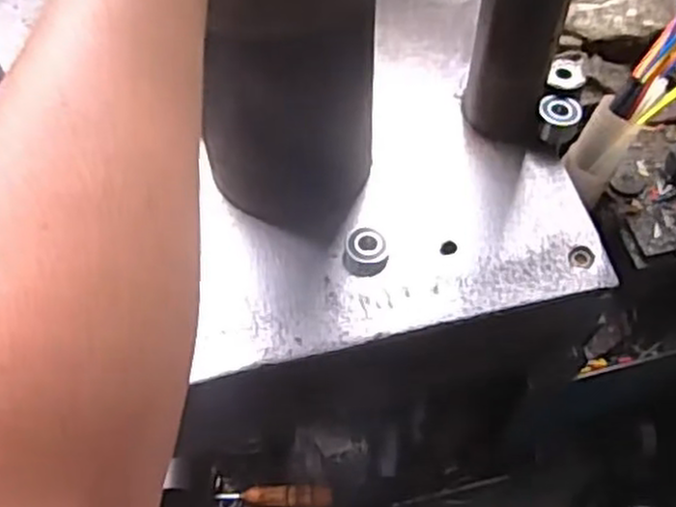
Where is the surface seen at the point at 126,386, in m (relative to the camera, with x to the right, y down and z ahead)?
(-0.064, 0.040, 0.226)

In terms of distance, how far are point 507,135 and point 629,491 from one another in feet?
1.68

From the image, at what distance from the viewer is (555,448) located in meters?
0.88

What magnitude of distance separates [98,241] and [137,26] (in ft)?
0.29

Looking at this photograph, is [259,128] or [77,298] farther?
[259,128]

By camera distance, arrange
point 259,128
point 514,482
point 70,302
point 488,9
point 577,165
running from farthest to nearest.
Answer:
point 514,482
point 577,165
point 488,9
point 259,128
point 70,302

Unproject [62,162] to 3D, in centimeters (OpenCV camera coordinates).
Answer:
(-8.6, -2.8, 24.5)

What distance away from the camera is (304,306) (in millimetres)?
558

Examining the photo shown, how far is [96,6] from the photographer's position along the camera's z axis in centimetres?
28.5

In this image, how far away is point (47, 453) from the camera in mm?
203

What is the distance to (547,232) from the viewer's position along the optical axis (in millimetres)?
597

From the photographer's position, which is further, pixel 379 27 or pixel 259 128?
pixel 379 27

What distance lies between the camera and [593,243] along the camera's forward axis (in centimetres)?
58.5

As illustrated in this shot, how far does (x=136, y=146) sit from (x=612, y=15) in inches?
26.17

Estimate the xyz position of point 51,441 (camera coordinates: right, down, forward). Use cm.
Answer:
(-7.7, 5.1, 20.4)

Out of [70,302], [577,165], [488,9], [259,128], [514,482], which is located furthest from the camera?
[514,482]

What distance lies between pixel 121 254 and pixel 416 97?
48.5cm

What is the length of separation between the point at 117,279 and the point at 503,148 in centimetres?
46.9

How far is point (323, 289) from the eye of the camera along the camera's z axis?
56.7cm

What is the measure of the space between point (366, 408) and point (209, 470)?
210 mm

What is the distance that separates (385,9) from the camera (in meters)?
0.73

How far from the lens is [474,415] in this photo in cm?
88.4

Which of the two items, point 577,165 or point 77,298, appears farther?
point 577,165
